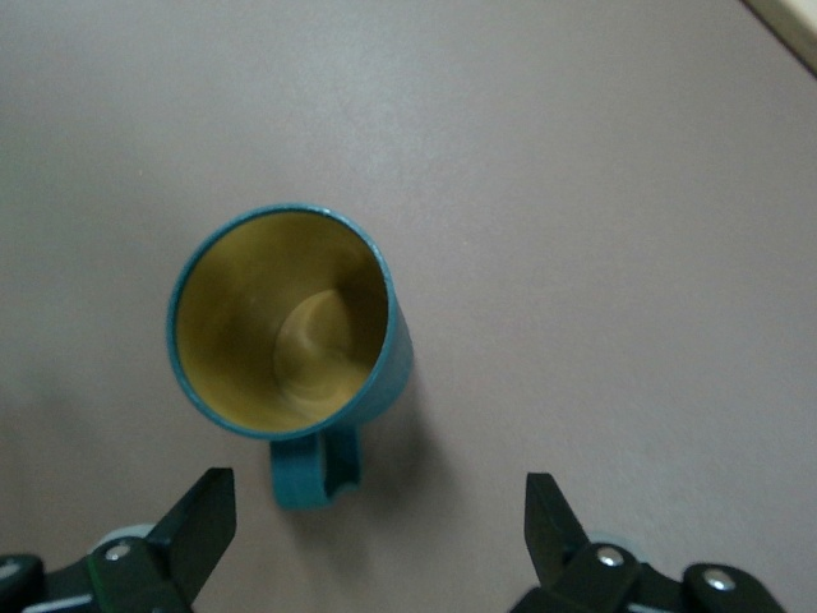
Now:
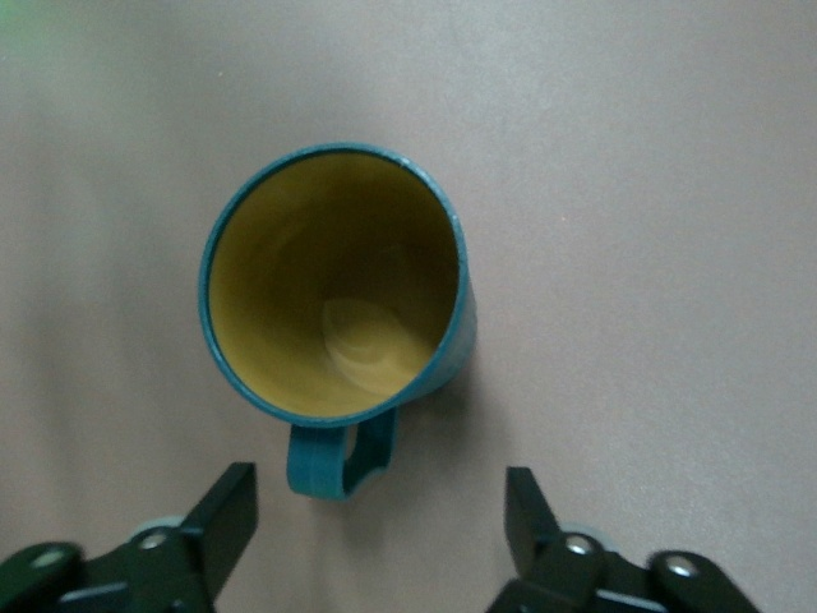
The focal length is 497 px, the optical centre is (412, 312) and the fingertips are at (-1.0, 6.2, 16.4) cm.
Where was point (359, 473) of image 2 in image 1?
[334, 485]
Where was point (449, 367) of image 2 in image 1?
[395, 377]
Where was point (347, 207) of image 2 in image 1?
[283, 261]
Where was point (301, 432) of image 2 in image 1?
[279, 448]
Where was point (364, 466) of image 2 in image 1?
[337, 480]
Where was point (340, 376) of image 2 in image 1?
[300, 414]
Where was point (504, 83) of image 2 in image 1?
[394, 143]
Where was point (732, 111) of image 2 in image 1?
[575, 139]
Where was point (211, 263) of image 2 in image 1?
[175, 323]
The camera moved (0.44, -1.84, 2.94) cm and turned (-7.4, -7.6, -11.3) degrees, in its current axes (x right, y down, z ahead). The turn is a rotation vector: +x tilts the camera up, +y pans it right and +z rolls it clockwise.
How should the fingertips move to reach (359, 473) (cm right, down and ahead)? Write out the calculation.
In image 1: (334, 485)
Lens distortion: small
With the camera's turn undone = (334, 485) rotated by (7.4, 7.6, 11.3) degrees = (377, 403)
Parallax in y = 403 - 473 = -70 px
Pixels from centre = 403 - 312 = 91 px
Depth = (focal length * move down - pixels from centre * move ahead) / parallax = (497 * (-1.84) - 91 * 2.94) / (-70) = (-914.48 - 267.54) / (-70) = -1182.02 / (-70) = 16.9 cm
Right of the camera = (x - centre x) * depth / focal length = (359 - 412) * 16.9 / 497 = -1.8 cm
Down from the camera = (y - centre y) * depth / focal length = (473 - 312) * 16.9 / 497 = 5.5 cm
Offset = (right, down, depth) - fingertips = (-1.8, 5.5, 16.9) - (-1.0, 6.2, 16.4) = (-0.8, -0.7, 0.5) cm
Between the fingers? maybe
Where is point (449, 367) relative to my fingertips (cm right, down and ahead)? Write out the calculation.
In image 1: (395, 377)
Lens distortion: small
With the camera's turn undone = (395, 377) rotated by (7.4, 7.6, 11.3) degrees = (455, 315)
Parallax in y = 315 - 367 = -52 px
Pixels from centre = 315 - 312 = 3 px
Depth = (focal length * move down - pixels from centre * move ahead) / parallax = (497 * (-1.84) - 3 * 2.94) / (-52) = (-914.48 - 8.82) / (-52) = -923.3 / (-52) = 17.8 cm
Right of the camera = (x - centre x) * depth / focal length = (449 - 412) * 17.8 / 497 = 1.3 cm
Down from the camera = (y - centre y) * depth / focal length = (367 - 312) * 17.8 / 497 = 2.0 cm
Offset = (right, down, depth) - fingertips = (1.3, 2.0, 17.8) - (-1.0, 6.2, 16.4) = (2.3, -4.2, 1.4) cm
Between the fingers? no
